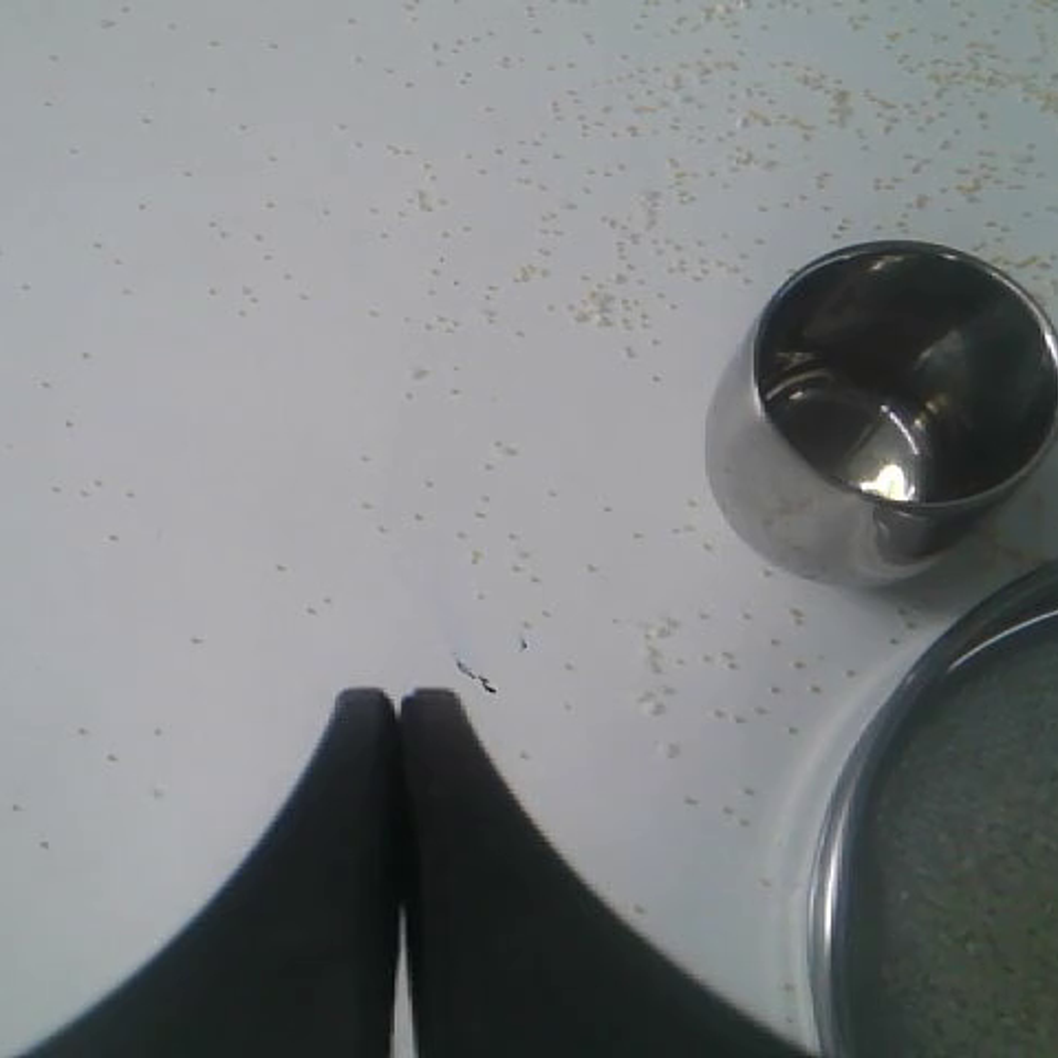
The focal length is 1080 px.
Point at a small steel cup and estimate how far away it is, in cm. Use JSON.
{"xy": [891, 397], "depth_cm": 30.4}
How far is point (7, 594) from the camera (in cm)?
33.6
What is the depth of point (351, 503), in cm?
33.4
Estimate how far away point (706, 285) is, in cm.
34.5
